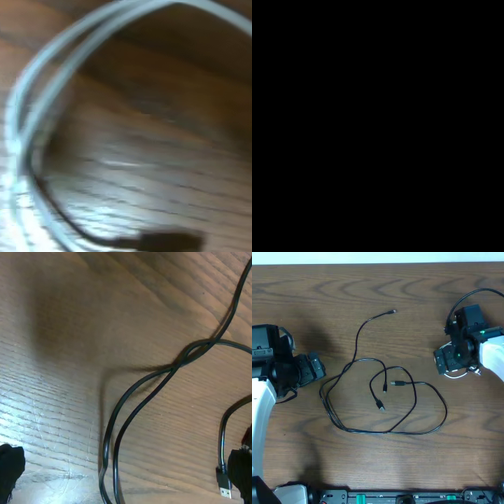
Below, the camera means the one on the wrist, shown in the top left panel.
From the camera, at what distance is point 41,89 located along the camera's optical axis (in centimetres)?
11.6

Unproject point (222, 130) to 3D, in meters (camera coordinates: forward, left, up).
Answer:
(0.113, -0.032, -0.002)

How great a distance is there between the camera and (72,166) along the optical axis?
12.1 cm

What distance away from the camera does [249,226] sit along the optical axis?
0.119 m

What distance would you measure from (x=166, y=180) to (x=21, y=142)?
0.051 meters

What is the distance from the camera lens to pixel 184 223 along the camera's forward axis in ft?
0.397

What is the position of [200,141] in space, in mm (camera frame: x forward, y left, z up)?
(114, -25, -5)

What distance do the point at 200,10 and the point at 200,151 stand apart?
45mm

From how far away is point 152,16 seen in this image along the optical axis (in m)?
0.108

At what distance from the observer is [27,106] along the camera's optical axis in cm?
11.8

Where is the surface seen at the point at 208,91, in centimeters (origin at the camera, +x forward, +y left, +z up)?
(11.1, -2.7, 1.1)

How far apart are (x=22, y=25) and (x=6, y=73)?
0.017 m

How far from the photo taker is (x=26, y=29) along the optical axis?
11.2cm

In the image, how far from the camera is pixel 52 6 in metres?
0.110

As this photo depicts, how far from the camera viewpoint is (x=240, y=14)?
0.344ft

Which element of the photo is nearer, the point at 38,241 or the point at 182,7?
the point at 182,7

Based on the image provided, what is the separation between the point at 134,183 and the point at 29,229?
0.041 meters
